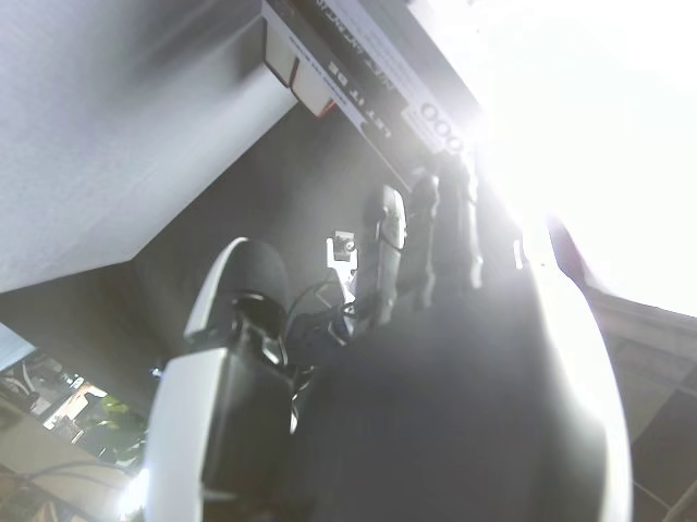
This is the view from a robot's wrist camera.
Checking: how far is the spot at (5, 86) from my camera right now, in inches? 6.6
